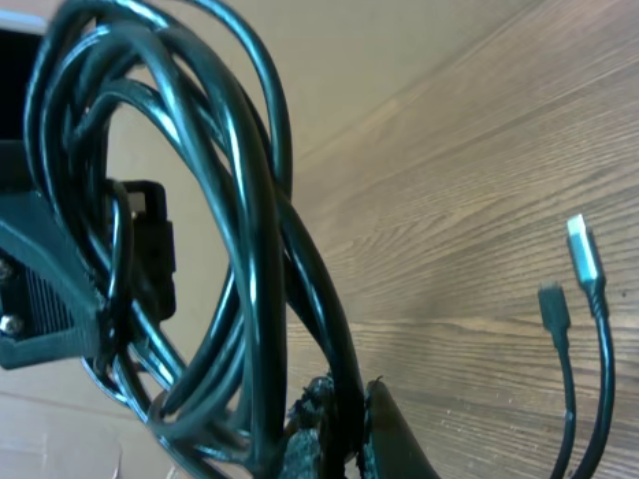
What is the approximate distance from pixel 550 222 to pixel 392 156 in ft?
1.04

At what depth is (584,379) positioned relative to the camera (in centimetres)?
28.8

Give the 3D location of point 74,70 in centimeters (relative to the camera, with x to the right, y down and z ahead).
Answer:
(-6.3, -4.4, 12.0)

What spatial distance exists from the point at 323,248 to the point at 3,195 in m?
0.57

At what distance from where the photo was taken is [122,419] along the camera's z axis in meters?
0.89

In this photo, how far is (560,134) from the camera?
0.39 m

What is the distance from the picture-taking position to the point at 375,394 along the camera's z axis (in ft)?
0.27

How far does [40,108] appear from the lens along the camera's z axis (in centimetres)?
13.3

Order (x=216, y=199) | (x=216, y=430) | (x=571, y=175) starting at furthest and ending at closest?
(x=571, y=175), (x=216, y=430), (x=216, y=199)

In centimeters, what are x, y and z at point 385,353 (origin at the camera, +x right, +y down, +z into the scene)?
(7.3, 12.6, 48.7)

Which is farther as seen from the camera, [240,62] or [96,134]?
[240,62]

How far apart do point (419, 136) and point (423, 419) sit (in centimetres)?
36.6

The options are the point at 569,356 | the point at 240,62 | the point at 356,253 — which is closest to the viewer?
the point at 569,356

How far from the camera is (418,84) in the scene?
0.66 metres

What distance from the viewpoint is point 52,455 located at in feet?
2.73

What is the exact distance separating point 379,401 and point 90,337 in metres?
0.10

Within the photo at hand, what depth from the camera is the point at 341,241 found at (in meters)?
0.68

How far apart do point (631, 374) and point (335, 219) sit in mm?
507

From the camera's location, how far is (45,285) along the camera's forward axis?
0.534ft

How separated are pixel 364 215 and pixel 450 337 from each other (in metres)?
0.27

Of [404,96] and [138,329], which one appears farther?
[404,96]

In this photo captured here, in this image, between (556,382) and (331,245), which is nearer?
(556,382)

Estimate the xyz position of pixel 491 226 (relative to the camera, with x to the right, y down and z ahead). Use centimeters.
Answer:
(16.8, -1.3, 41.8)
